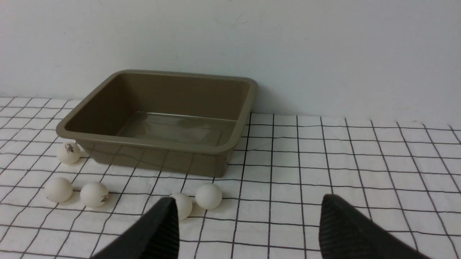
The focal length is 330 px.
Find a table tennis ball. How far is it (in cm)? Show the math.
Position in the image: (209, 194)
Endpoints: (201, 185), (215, 207)
Span in pixels = √((215 - 201)² + (207 - 185)²) = 26 px
True span ≈ 3.8 cm
Distance from the camera = focal length × true span / span in pixels = 330 × 3.8 / 26 = 48.2 cm
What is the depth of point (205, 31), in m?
0.61
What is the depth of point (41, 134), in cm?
67.5
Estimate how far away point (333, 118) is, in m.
0.67
